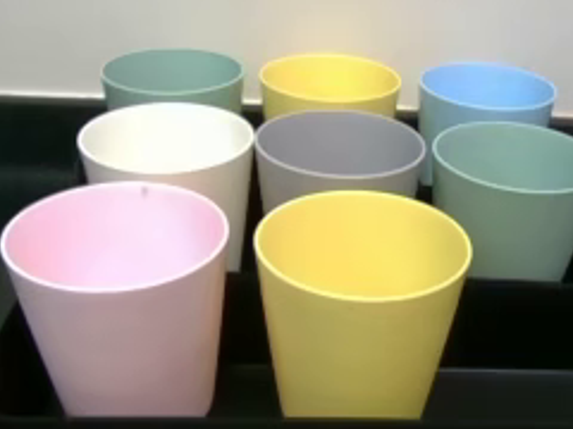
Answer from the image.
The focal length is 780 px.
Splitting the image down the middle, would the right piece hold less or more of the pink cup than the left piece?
less
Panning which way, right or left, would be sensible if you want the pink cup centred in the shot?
left
